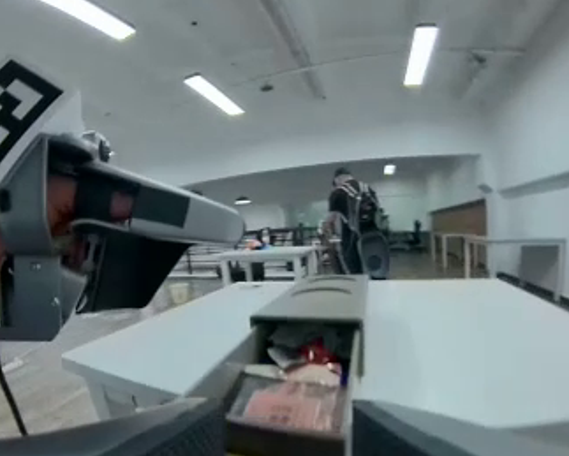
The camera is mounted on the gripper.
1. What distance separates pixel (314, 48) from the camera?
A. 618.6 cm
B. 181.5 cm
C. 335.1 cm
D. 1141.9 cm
C
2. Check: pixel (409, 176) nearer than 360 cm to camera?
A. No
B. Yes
A
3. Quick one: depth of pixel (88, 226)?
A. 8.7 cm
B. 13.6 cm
B
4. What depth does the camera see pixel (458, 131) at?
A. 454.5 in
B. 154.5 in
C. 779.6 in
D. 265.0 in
B
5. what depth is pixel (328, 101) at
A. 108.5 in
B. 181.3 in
B
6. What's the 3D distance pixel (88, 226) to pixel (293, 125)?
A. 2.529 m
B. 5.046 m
B
